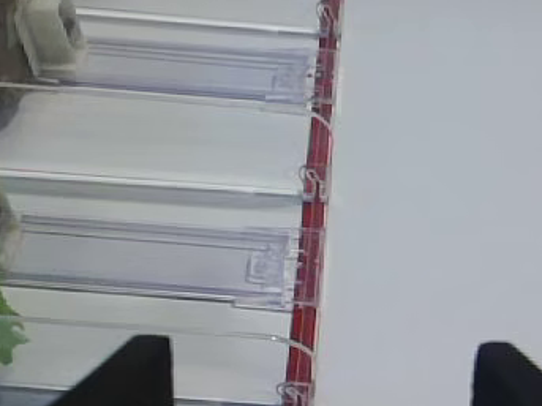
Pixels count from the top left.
**how far away is the point at (2,146) from the camera in this shot
I need it in inches. Just the number.**
15.1

**Q: distance between the point at (345,51) and the point at (2,146) (inches)? Just the number.**
7.2

**Measure the point at (24,131) to the point at (5,90), straight line. I need it in inches. Just the number.**
1.0

**depth of the point at (171,131)
I need it in inches. Just the number.**
15.3

**What distance separates the point at (429,174) from the camera (inches)? Just the number.**
14.7

